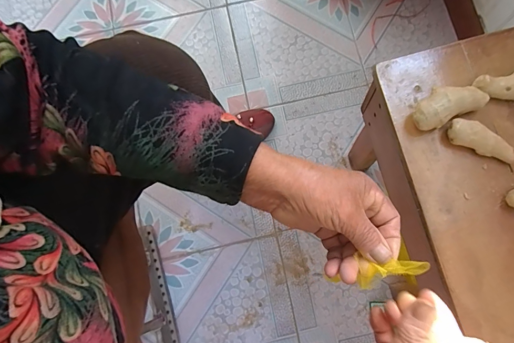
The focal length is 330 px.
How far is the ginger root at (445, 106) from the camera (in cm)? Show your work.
Opposite edges: (415, 127), (485, 93)
Physical size ≈ 9.0 cm
Apparent size = √((485 - 415)² + (127 - 93)²) = 78 px
Depth = focal length × physical size / apparent size = 330 × 9.0 / 78 = 38.1 cm
